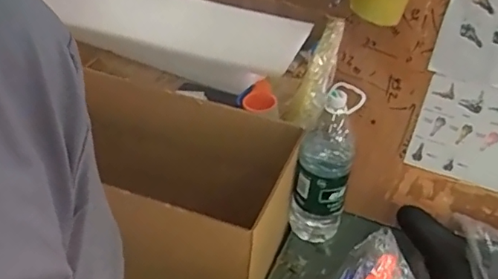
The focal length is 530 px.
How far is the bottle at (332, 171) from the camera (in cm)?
100.4
